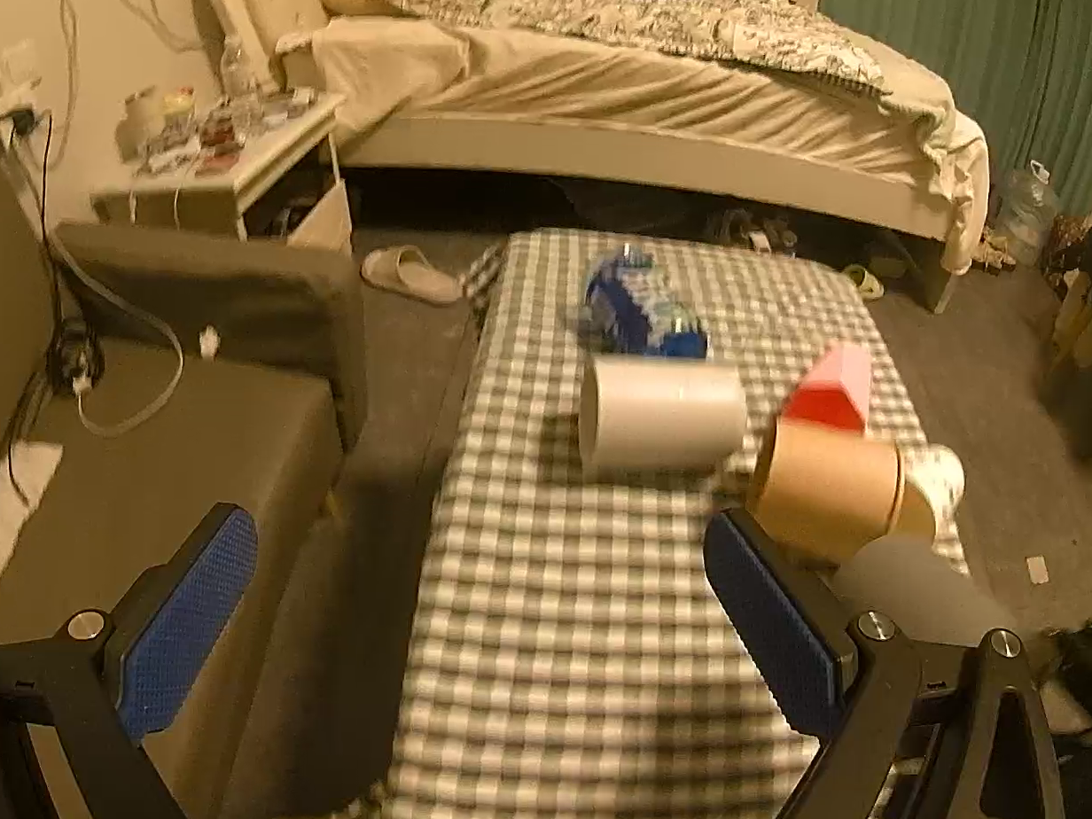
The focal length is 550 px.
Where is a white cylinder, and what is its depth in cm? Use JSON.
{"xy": [643, 410], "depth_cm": 31.3}
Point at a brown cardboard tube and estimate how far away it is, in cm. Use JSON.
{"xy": [826, 490], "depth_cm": 25.8}
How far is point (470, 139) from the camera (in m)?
1.25
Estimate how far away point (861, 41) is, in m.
1.21
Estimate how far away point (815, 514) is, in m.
0.26
